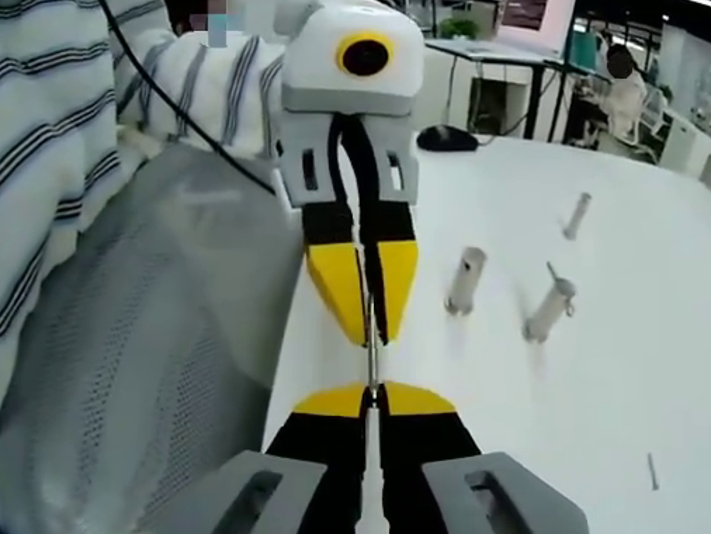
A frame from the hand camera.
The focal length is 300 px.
Q: I'd like the distance from the camera to the point at (545, 141).
Options: 461 millimeters | 699 millimeters | 1606 millimeters | 1060 millimeters
A: 1606 millimeters
Q: I'd like the distance from the camera to the point at (534, 408).
Options: 180 millimeters | 88 millimeters | 755 millimeters | 368 millimeters
A: 180 millimeters
Q: I'd like the distance from the camera to the point at (127, 322).
Options: 164 millimeters | 275 millimeters | 98 millimeters
A: 164 millimeters
